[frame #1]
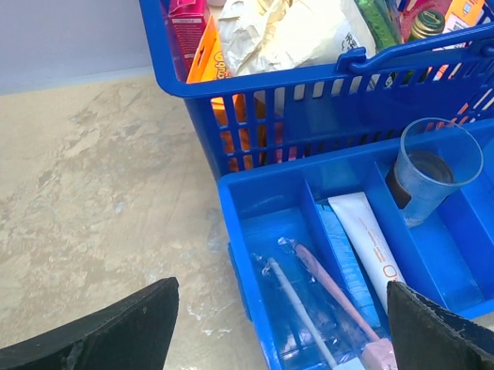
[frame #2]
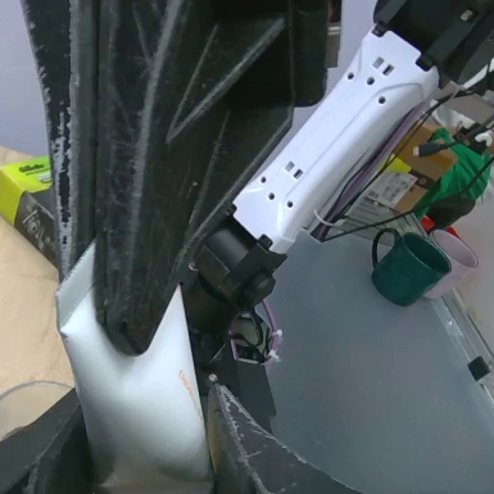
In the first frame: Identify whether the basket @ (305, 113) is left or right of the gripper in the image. Right.
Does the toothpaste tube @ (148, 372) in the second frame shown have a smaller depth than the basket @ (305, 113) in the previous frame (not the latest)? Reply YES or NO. YES.
